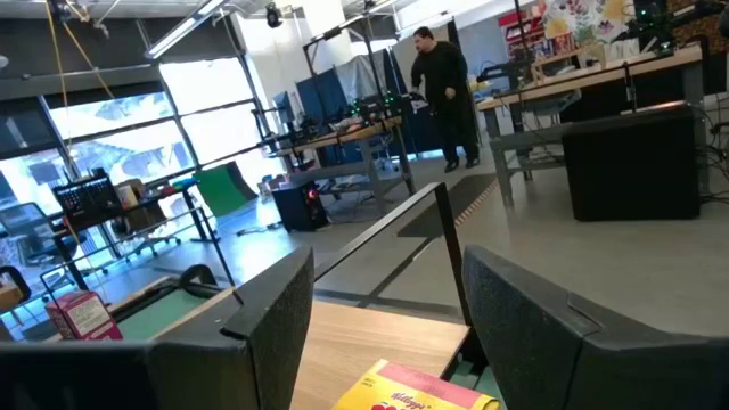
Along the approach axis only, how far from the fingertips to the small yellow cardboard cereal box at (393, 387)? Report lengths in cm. 5.0 cm
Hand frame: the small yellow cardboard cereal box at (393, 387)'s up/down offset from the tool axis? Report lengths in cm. 9.9 cm down
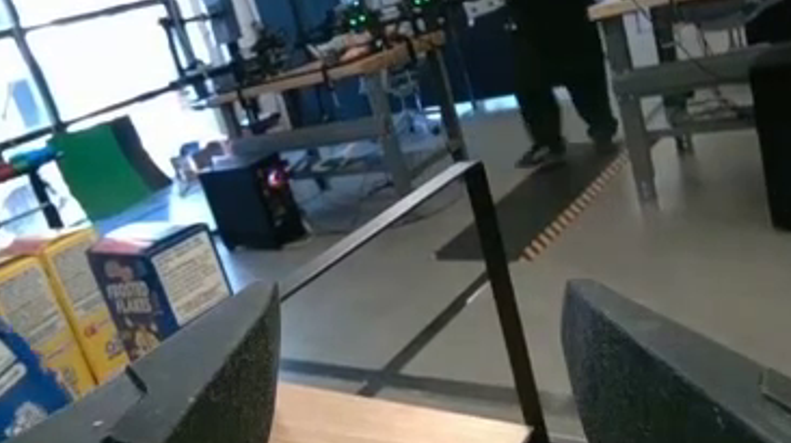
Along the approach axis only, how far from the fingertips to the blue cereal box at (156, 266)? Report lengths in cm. 25.0 cm
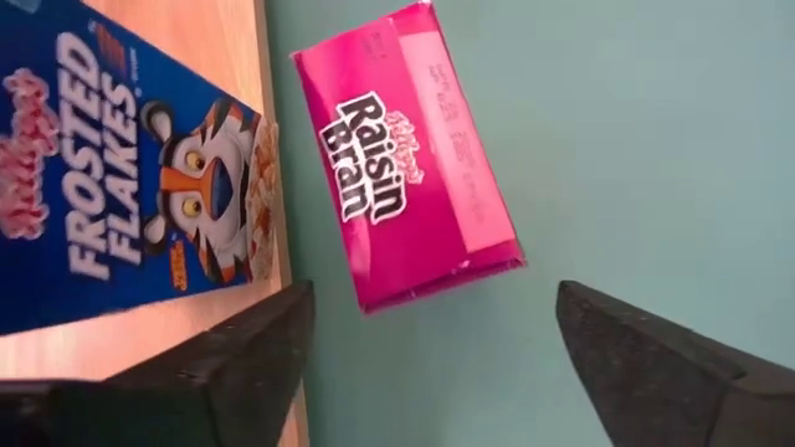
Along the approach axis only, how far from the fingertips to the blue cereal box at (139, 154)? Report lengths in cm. 1.1 cm
